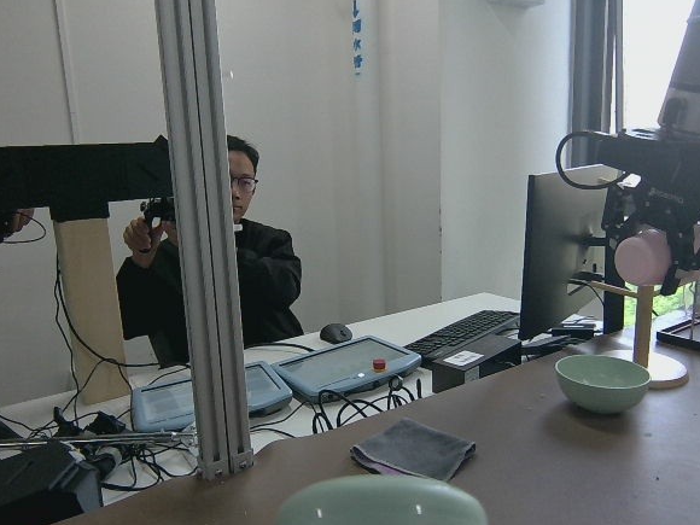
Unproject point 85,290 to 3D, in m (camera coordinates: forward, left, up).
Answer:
(1.163, 0.553, -0.058)

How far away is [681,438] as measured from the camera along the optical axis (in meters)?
0.762

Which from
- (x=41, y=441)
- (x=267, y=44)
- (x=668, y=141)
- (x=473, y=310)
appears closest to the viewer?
(x=668, y=141)

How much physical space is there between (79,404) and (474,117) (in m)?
2.096

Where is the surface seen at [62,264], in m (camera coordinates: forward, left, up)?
(1.146, 0.592, -0.005)

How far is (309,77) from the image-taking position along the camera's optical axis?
2881mm

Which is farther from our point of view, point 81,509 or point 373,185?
point 373,185

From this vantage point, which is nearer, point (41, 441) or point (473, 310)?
point (41, 441)

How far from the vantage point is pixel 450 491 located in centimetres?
13.8

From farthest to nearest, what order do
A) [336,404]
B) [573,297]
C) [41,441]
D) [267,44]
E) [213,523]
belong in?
[267,44] > [573,297] > [336,404] > [41,441] > [213,523]

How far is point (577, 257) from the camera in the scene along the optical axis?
1.214m

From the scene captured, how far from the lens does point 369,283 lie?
292.1cm

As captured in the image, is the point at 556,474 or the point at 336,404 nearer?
the point at 556,474

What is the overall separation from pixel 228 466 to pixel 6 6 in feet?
7.392

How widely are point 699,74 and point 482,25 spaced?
2217 mm

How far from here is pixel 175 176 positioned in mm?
636

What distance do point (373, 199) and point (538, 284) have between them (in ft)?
5.920

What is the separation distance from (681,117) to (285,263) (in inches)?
46.69

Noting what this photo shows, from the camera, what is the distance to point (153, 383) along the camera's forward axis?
1292mm

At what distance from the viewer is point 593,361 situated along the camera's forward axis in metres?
0.927

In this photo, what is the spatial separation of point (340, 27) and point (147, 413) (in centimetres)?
226.1

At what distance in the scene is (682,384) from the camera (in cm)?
93.5

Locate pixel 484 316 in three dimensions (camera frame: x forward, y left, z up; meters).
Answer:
(1.618, -0.386, -0.156)
